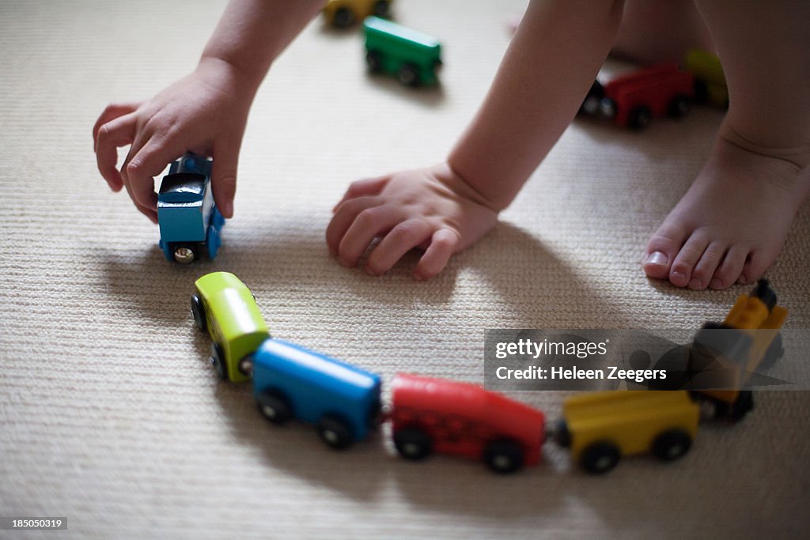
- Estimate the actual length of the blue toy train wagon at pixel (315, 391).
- 6.7 cm
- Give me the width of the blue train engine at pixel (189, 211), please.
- 3.5 cm
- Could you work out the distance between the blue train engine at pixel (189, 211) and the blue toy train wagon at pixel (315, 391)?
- 14.7 cm
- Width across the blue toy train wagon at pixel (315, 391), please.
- 3.3 cm
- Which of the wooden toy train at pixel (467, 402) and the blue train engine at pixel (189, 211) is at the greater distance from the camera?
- the blue train engine
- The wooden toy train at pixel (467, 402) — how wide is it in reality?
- 3.3 cm
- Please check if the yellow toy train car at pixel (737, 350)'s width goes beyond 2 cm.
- yes
